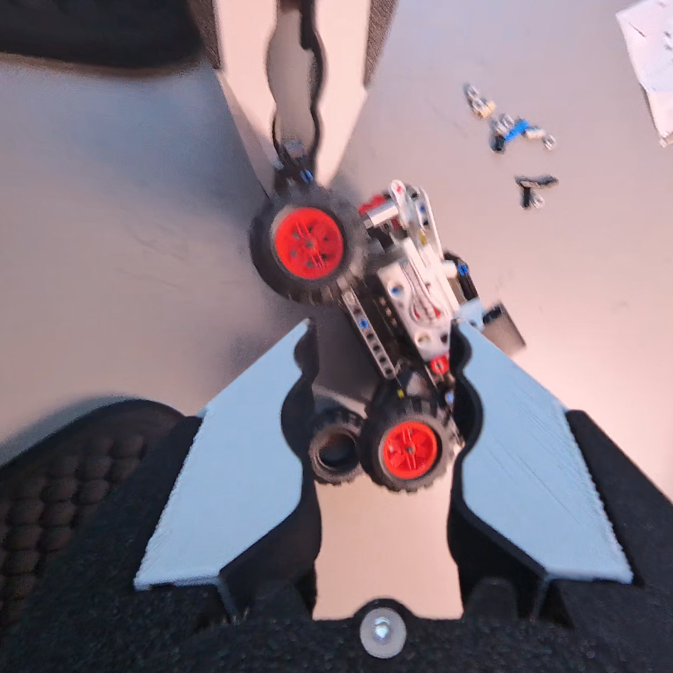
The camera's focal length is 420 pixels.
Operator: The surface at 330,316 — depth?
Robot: About 11.9 inches.
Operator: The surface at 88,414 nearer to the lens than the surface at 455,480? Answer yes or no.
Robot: No.
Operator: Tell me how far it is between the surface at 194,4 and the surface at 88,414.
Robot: About 8.8 inches.
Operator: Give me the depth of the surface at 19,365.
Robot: About 10.9 inches.
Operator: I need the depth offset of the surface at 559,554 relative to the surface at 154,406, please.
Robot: About -8.8 inches.
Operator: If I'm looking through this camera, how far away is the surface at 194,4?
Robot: About 7.4 inches.
